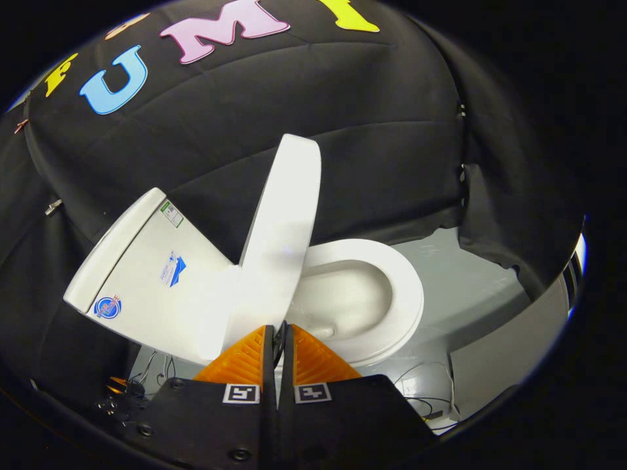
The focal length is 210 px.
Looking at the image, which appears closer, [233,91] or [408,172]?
[233,91]

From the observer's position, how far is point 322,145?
662 millimetres

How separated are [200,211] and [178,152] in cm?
29.1

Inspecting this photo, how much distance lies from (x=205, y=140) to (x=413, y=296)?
2.478 feet

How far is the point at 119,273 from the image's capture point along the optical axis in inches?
9.91

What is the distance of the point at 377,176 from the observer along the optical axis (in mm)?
773

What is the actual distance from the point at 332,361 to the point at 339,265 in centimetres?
43.8

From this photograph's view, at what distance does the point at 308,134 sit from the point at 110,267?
674 mm

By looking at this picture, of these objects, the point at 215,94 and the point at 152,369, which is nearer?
the point at 215,94

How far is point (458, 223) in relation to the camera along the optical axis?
0.934 metres

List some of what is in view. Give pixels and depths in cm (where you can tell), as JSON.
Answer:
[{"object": "pale grey floor", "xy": [462, 287]}, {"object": "black cloth wall", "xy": [377, 130], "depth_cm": 64.1}, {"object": "white ceramic cistern", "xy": [148, 274], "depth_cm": 31.5}, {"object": "smooth white plastic toilet lid", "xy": [282, 228]}]

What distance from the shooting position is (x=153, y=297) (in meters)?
0.306

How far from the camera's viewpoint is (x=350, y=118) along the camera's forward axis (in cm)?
60.1

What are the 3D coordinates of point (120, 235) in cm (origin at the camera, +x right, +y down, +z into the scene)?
(-34.9, -0.3, 27.4)

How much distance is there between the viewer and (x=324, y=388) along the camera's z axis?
64mm

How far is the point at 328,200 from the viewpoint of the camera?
2.692 feet

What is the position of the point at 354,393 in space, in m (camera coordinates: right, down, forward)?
(0.020, 0.069, 0.059)

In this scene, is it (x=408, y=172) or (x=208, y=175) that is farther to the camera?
(x=408, y=172)
